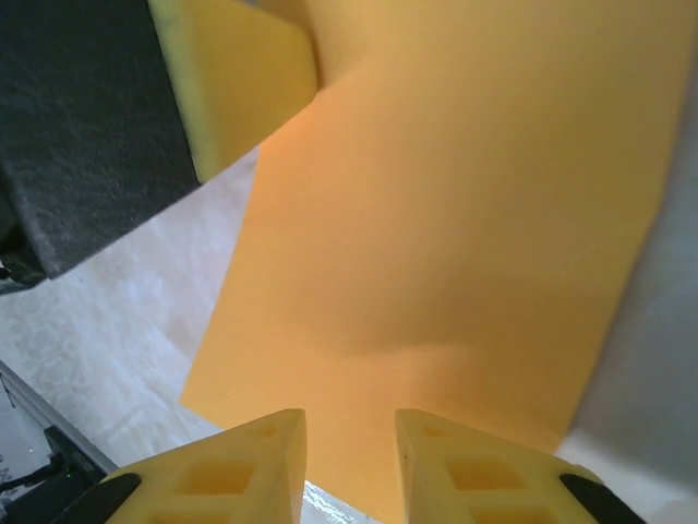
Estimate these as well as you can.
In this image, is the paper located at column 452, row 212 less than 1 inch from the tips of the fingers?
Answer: Nope
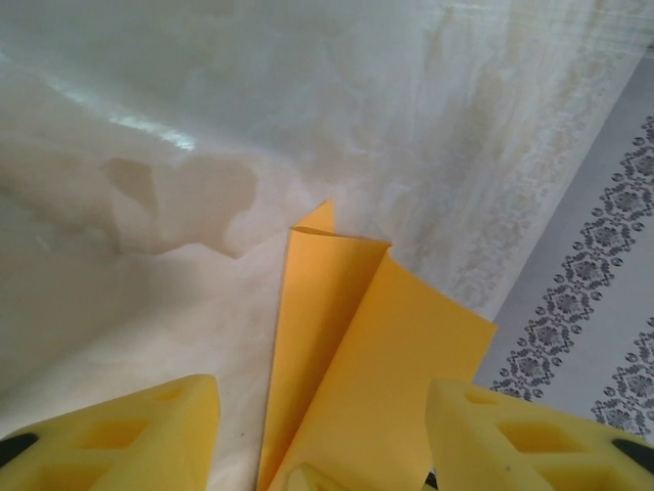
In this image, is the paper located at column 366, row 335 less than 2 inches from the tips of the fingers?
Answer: Nope
